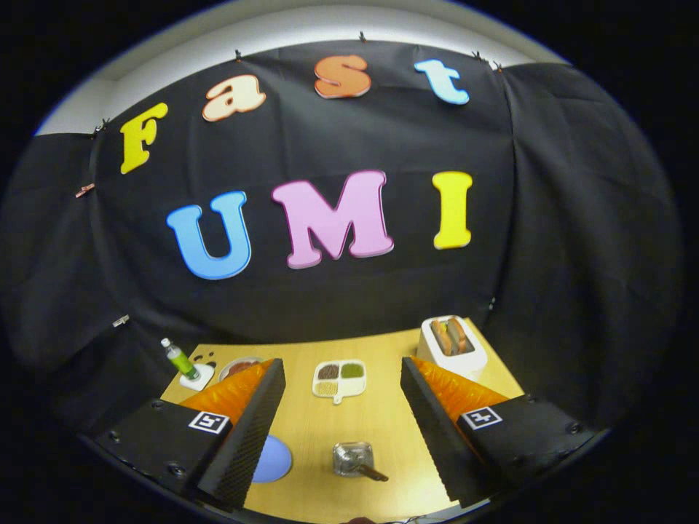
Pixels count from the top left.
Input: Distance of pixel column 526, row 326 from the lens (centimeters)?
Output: 83.9cm
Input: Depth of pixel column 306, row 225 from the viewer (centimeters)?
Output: 76.1cm
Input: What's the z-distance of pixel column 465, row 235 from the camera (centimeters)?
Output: 83.3cm
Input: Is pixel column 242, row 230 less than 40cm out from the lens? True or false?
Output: false
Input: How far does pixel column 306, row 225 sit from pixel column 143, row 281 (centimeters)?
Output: 78.6cm
